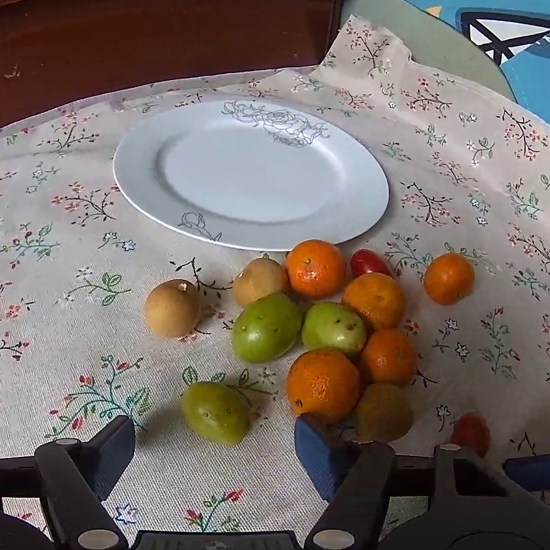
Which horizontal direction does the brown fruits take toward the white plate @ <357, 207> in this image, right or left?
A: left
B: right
B

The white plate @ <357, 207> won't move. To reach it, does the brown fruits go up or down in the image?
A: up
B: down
A

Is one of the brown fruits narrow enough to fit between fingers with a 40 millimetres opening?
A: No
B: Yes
B

